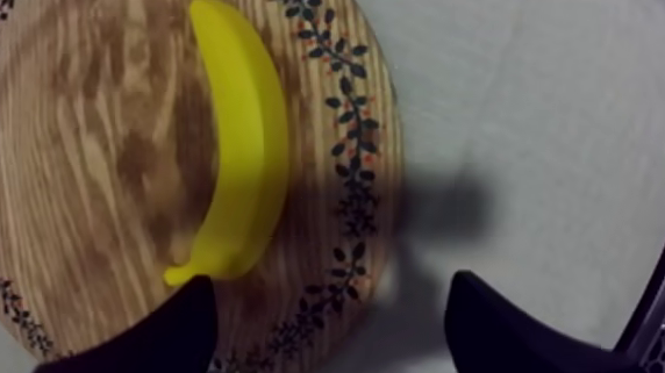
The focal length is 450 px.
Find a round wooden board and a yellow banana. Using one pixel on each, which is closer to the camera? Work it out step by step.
Round wooden board: pixel (71, 172), depth ≈ 25.3 cm
Yellow banana: pixel (241, 149), depth ≈ 21.0 cm
Compare the depths: 21.0 < 25.3
Closer: yellow banana
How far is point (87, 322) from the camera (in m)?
0.26
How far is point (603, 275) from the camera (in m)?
0.22
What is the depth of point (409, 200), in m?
0.23
